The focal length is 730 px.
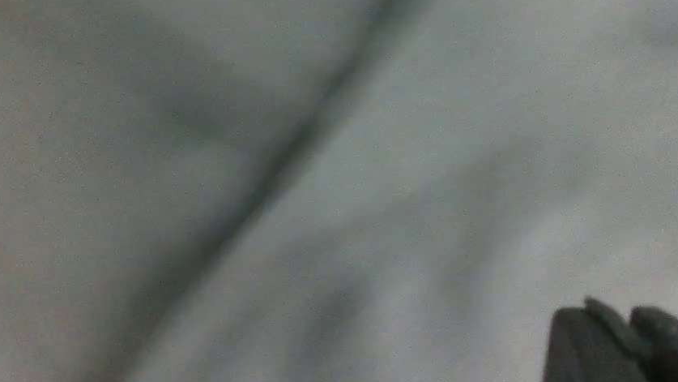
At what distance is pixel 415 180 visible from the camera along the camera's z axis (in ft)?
0.762

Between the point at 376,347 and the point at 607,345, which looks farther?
the point at 376,347

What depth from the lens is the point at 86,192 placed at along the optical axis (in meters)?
0.227

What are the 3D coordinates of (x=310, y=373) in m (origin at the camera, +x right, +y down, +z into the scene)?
(-0.009, 0.057, 0.232)

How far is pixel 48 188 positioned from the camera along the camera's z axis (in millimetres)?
226

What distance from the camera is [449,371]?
0.234 meters

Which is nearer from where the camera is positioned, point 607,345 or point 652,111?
point 607,345

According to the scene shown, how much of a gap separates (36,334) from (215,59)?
0.100 meters

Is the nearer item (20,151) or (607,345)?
(607,345)

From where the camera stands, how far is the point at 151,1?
0.744ft

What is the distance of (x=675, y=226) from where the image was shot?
237mm

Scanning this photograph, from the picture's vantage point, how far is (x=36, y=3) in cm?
22.5

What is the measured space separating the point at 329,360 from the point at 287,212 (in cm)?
4.8

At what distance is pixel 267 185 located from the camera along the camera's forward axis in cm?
23.0

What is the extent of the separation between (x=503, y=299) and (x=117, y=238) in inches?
4.81

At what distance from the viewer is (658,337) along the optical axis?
0.099 metres

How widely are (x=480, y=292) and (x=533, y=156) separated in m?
0.047

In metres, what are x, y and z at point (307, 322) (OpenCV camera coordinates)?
(-0.010, 0.041, 0.232)

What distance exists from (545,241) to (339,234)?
66 mm

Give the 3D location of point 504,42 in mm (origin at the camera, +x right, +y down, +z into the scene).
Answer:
(53, -47, 233)

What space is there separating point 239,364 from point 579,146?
128 mm
